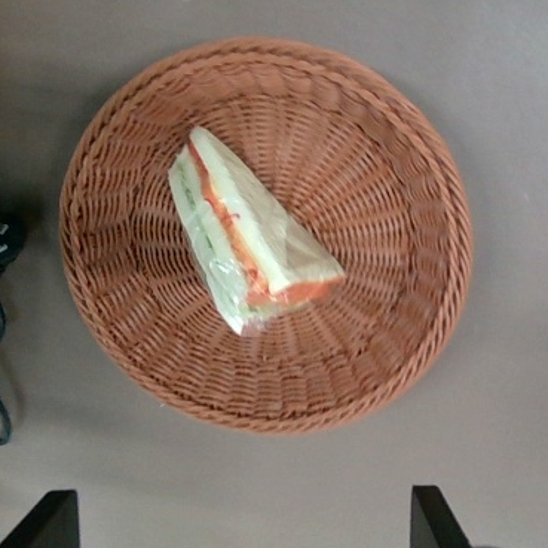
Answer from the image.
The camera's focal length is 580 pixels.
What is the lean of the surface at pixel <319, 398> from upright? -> 33°
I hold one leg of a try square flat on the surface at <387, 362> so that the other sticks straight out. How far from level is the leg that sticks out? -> 29°
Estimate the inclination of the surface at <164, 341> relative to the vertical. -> 33°
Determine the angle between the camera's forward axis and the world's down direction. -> 22°
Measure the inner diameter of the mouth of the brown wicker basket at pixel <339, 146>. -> 273 mm
